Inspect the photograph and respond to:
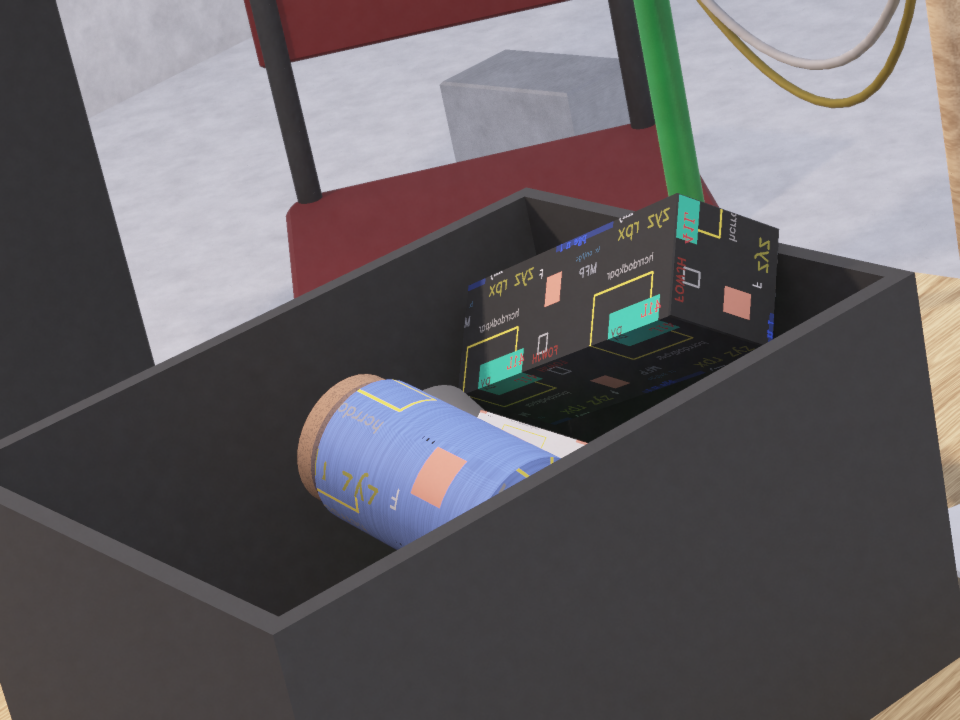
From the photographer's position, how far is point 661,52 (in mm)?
1672

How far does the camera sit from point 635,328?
1288mm

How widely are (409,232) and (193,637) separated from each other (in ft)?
5.169

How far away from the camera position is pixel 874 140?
3983mm

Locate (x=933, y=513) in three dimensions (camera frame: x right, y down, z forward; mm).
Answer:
(233, 79, 1307)

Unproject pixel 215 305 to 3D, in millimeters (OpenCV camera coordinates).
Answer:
(-405, -83, 3893)

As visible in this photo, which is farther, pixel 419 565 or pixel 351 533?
pixel 351 533

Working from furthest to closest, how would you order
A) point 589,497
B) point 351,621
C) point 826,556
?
point 826,556
point 589,497
point 351,621

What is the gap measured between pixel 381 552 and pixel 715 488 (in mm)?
311

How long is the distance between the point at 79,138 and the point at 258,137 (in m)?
1.457

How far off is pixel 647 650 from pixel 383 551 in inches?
11.76

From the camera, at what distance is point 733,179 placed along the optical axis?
3.948 metres

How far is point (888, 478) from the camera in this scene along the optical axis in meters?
1.279

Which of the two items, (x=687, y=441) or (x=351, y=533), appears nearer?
(x=687, y=441)

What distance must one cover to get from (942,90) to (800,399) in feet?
0.695

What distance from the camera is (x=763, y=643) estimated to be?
4.081 ft

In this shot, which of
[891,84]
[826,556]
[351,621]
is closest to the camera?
[351,621]

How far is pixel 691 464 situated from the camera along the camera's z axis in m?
1.188

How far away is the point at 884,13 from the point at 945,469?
1.004 feet

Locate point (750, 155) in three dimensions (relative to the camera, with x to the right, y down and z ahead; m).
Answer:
(0.428, -0.324, 4.032)

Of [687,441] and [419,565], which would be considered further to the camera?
[687,441]

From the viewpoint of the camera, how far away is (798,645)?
49.63 inches

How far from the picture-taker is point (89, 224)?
321.4 cm
